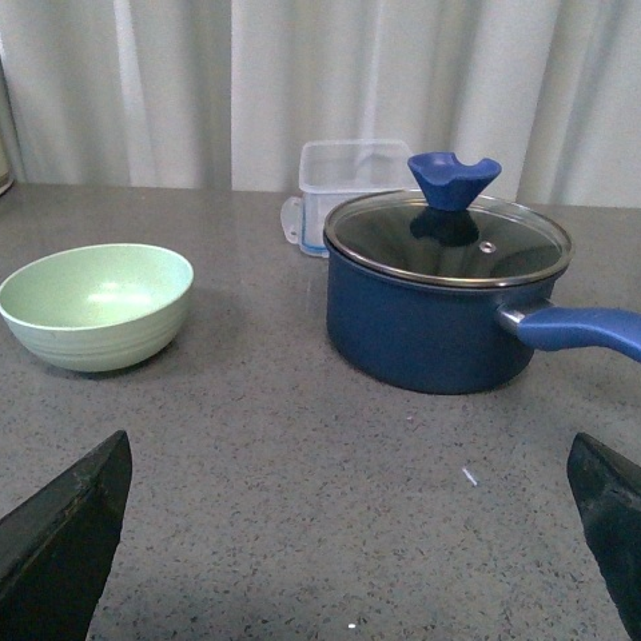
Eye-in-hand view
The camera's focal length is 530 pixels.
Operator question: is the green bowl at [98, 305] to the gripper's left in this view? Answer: Yes.
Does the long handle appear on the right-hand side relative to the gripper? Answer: Yes.
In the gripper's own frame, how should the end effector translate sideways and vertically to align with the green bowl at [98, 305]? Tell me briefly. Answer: You'd move 17.1 centimeters left and 13.2 centimeters down.
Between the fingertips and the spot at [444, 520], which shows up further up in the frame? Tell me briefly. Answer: The fingertips are further up in the frame.
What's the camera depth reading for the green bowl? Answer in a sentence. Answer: The estimated depth of the green bowl from the camera is 43.4 centimeters.
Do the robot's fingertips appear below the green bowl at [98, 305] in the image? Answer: Yes.
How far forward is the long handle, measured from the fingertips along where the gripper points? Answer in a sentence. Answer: For the fingertips to be even with the long handle, the arm must advance 13.7 centimeters.
